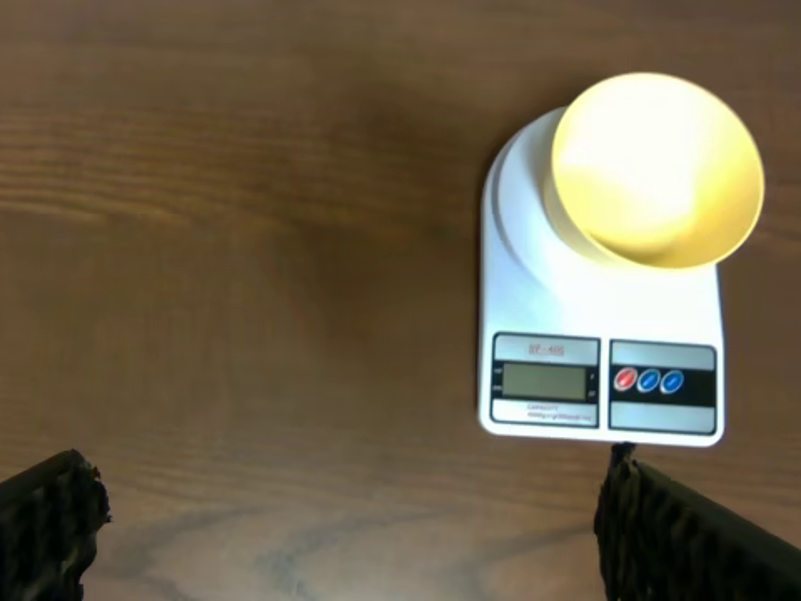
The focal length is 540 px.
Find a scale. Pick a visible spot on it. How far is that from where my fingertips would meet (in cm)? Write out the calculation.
Where the fingertips would meet: pixel (350, 492), depth ≈ 9.5 cm
Scale: pixel (601, 334), depth ≈ 33.6 cm
Ahead = object depth - fingertip depth = 33.6 - 9.5 = 24.1 cm
Right of the fingertips ≈ 15.4 cm
Down from the fingertips ≈ -1.3 cm
Distance = √(ahead² + right² + down²) = √(24.1² + 15.4² + (-1.3)²) = 28.6 cm
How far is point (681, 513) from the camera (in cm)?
7.8
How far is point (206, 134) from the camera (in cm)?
39.1
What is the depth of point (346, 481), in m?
0.336
